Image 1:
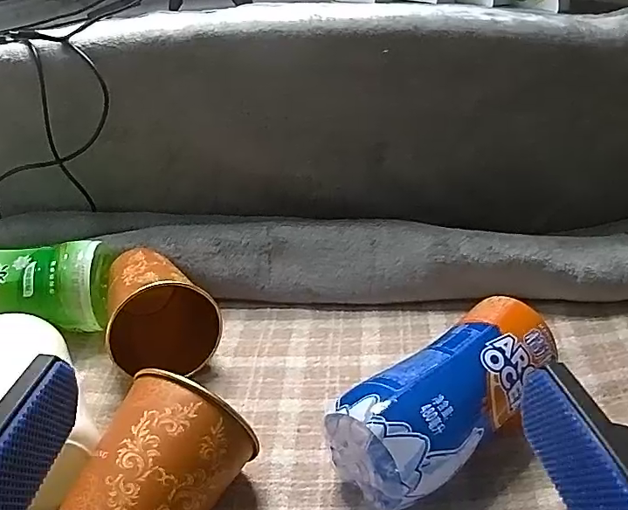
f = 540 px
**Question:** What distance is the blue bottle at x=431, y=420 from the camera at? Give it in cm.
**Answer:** The blue bottle at x=431, y=420 appears at a camera distance of 22.6 cm.

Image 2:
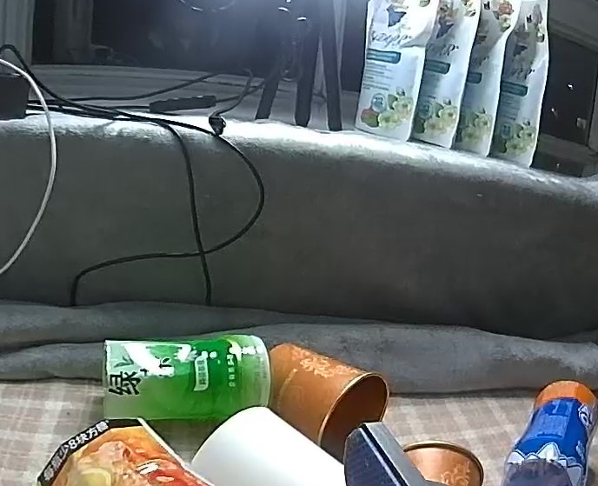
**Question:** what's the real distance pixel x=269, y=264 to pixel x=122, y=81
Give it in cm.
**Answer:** The distance separating pixel x=269, y=264 and pixel x=122, y=81 is roughly 81.7 cm.

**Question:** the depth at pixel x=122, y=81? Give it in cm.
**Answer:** Pixel x=122, y=81 appears at a camera distance of 108.5 cm.

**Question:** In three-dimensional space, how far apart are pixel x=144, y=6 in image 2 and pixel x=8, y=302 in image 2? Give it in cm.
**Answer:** Measured in 3D, the distance from pixel x=144, y=6 in image 2 to pixel x=8, y=302 in image 2 is 88.8 cm.

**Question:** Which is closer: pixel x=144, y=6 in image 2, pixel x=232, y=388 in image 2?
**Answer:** Between pixel x=144, y=6 in image 2 and pixel x=232, y=388 in image 2, the one that comes first in depth is pixel x=232, y=388 in image 2.

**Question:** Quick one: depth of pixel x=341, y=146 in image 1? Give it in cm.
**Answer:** Pixel x=341, y=146 in image 1 appears at a camera distance of 38.6 cm.

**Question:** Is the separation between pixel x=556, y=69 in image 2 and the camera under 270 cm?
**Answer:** Yes

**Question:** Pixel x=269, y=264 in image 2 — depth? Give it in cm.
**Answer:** Pixel x=269, y=264 in image 2 is at a depth of 44.6 cm.

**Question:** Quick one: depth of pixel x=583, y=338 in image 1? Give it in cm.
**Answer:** Pixel x=583, y=338 in image 1 appears at a camera distance of 34.5 cm.

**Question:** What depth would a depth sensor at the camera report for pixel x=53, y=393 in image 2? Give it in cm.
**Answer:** The camera is separated from pixel x=53, y=393 in image 2 by 36.5 cm.

